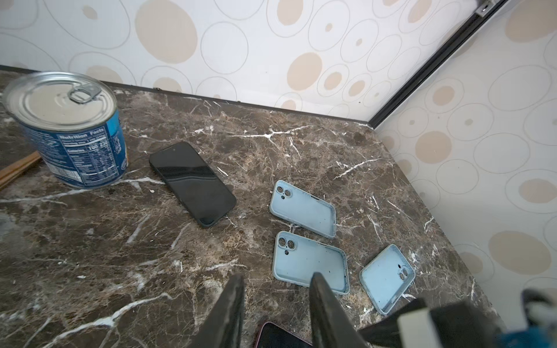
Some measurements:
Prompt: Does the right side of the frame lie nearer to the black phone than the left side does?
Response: no

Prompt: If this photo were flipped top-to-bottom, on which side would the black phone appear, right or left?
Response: left

